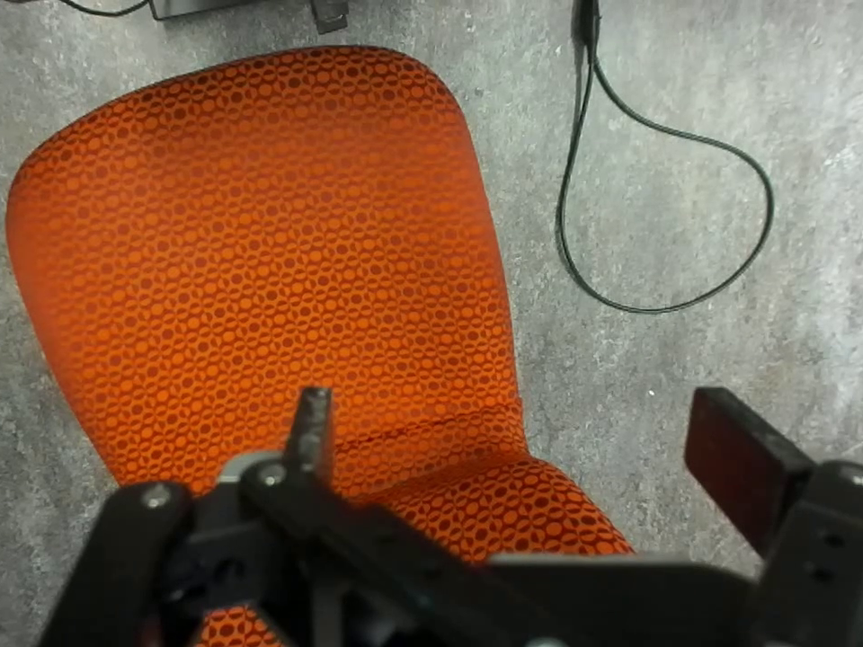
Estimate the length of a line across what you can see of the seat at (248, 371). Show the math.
True size ≈ 49.2 cm
Endpoints: (87, 434), (503, 274)
Apparent size = √((503 - 87)² + (434 - 274)²) = 446 px
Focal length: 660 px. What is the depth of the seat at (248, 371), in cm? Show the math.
Depth = focal length · true size / apparent size = 660 · 49.2 / 446 = 72.8 cm
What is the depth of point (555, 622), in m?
0.074
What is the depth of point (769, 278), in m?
1.329
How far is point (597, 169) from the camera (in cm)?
120.6
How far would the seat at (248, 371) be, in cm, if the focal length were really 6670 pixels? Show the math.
Depth = focal length · true size / apparent size = 6670 · 49.2 / 446 = 735.8 cm
